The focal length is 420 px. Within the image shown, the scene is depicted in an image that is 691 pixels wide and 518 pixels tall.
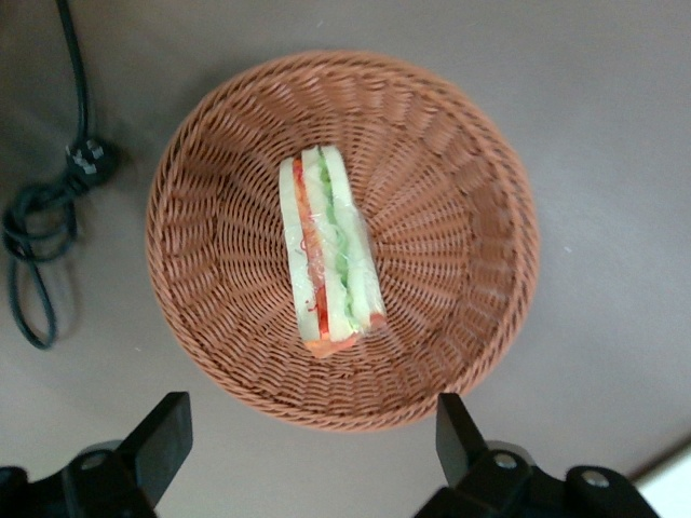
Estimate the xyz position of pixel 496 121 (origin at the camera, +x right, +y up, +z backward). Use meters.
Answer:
(0.114, 0.111, -0.322)

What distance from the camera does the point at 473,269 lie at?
0.341 meters

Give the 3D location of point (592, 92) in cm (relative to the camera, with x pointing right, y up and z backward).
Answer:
(18.2, 12.9, -31.0)

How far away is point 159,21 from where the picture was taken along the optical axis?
0.324m

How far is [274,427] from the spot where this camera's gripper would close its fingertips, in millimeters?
294

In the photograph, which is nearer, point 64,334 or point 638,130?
point 638,130

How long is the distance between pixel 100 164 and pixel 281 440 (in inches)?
12.16

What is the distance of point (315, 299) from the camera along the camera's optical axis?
0.832ft

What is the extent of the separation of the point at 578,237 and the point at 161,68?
1.198 feet

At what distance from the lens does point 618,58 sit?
0.993ft

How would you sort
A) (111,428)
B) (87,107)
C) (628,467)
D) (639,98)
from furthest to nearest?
1. (111,428)
2. (628,467)
3. (87,107)
4. (639,98)

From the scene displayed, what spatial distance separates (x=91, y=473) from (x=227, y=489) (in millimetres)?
414

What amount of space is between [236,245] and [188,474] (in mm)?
277

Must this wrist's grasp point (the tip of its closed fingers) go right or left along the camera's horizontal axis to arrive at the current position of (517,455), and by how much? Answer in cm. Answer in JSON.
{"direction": "right", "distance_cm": 5.5}

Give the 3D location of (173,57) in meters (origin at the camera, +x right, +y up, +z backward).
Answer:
(-0.139, 0.165, -0.331)

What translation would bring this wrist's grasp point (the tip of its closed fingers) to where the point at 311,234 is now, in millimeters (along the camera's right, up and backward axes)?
(-12, 72, -110)

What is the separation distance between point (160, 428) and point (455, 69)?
0.306m

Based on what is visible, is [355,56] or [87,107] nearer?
[355,56]

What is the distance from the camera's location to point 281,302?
14.52 inches

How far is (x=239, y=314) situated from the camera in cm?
37.8

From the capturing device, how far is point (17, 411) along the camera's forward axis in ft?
1.486

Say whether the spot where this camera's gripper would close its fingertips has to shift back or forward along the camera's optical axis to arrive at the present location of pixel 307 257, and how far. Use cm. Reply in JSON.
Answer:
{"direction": "forward", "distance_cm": 10.4}

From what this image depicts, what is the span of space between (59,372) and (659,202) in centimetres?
57.8

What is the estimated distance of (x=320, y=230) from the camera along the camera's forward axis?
0.274 metres

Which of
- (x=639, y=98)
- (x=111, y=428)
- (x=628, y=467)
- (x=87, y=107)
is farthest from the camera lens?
(x=111, y=428)

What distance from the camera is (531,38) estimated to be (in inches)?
11.97

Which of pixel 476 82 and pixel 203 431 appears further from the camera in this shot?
pixel 203 431
